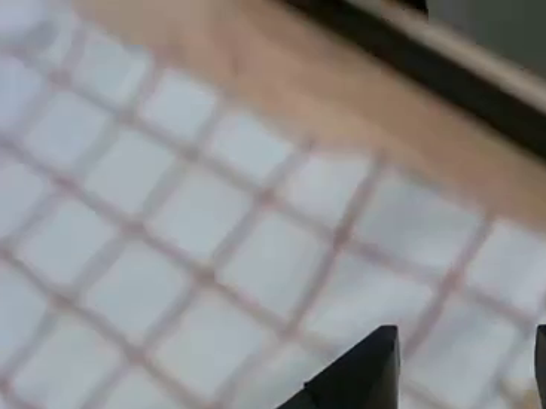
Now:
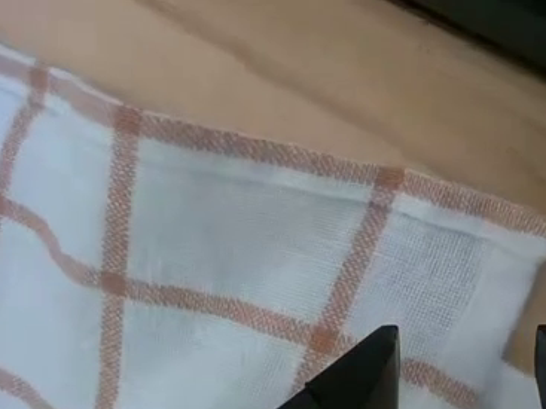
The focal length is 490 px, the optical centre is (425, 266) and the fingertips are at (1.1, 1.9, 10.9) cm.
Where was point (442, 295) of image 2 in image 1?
[515, 270]
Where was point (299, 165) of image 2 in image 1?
[453, 201]
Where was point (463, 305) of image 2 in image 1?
[525, 277]
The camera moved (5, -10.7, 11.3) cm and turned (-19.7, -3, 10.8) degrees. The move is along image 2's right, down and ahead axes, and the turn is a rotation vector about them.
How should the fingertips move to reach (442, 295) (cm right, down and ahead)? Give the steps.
Match in image 1: (515, 270)
Lens distortion: small
With the camera's turn undone = (515, 270) rotated by (19.7, 3, -10.8) degrees = (531, 74)
Parallax in y = 74 - 295 = -221 px
Pixels from centre = 74 - 266 = -192 px
Depth = (focal length · move down - pixels from centre · move ahead) / parallax = (490 · (-10.7) - (-192) · 11.3) / (-221) = (-5243 - (-2169.6)) / (-221) = -3073.4 / (-221) = 13.9 cm
Right of the camera = (x - centre x) · depth / focal length = (442 - 425) · 13.9 / 490 = 0.5 cm
Down from the camera = (y - centre y) · depth / focal length = (295 - 266) · 13.9 / 490 = 0.8 cm
Offset = (right, down, depth) - fingertips = (0.5, 0.8, 13.9) - (1.1, 1.9, 10.9) = (-0.6, -1.1, 3.0) cm
Is that point where the fingertips would close? no
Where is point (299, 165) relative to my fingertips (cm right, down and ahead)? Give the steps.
Match in image 1: (453, 201)
Lens distortion: small
With the camera's turn undone = (453, 201) rotated by (19.7, 3, -10.8) degrees = (452, 6)
Parallax in y = 6 - 165 = -159 px
Pixels from centre = 6 - 266 = -260 px
Depth = (focal length · move down - pixels from centre · move ahead) / parallax = (490 · (-10.7) - (-260) · 11.3) / (-159) = (-5243 - (-2938)) / (-159) = -2305 / (-159) = 14.5 cm
Right of the camera = (x - centre x) · depth / focal length = (299 - 425) · 14.5 / 490 = -3.7 cm
Down from the camera = (y - centre y) · depth / focal length = (165 - 266) · 14.5 / 490 = -3.0 cm
Offset = (right, down, depth) - fingertips = (-3.7, -3.0, 14.5) - (1.1, 1.9, 10.9) = (-4.8, -4.9, 3.6) cm
Is that point where the fingertips would close? no
